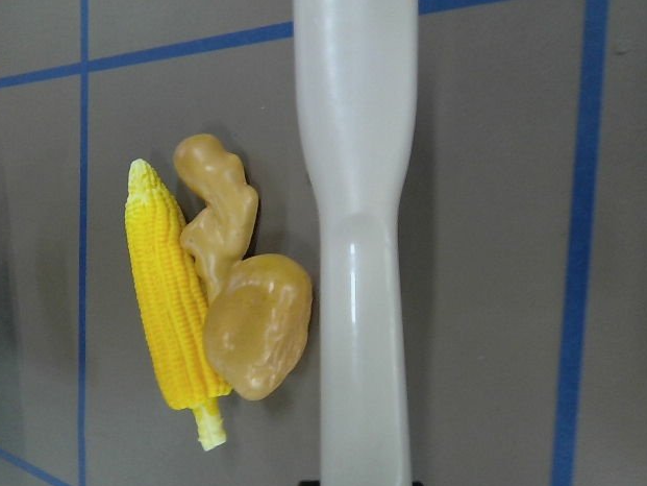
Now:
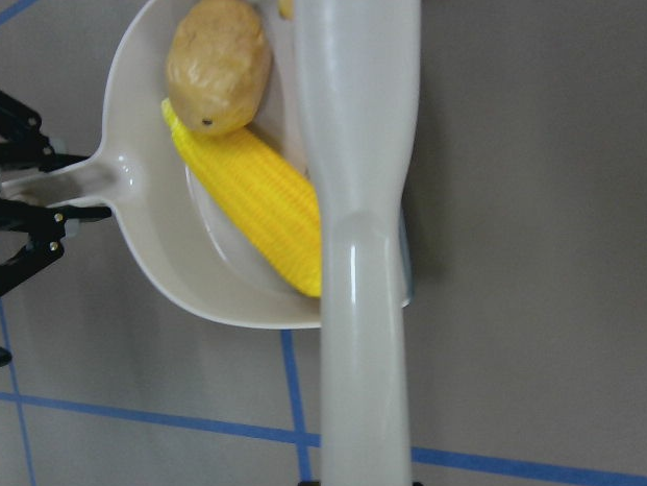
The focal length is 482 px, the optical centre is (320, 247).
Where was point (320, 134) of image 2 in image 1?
moved
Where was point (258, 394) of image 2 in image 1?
[58, 455]
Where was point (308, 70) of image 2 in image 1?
moved
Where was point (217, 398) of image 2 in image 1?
[33, 449]
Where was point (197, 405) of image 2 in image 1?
[20, 449]
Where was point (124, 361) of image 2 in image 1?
out of view
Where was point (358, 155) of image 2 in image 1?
moved
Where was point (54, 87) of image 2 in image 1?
out of view
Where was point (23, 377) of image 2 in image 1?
out of view
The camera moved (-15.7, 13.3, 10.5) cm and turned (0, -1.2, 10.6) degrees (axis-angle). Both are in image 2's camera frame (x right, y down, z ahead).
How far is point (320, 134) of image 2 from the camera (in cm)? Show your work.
In image 1: it moved, so can't triangulate
Estimated depth ~ 14.0 cm
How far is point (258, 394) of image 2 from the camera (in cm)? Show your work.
In image 1: (58, 455)
Lens distortion: small
Without the rotation = (58, 455) rotated by (0, 1.2, -10.6) degrees = (113, 496)
Disparity in x = 113 - 258 = -145 px
Pixels from centre = 113 - 320 = -207 px
Depth = (focal length * move right - pixels from centre * move ahead) / disparity = (482 * (-15.7) - (-207) * 10.5) / (-145) = (-7567.4 - (-2173.5)) / (-145) = -5393.9 / (-145) = 37.2 cm
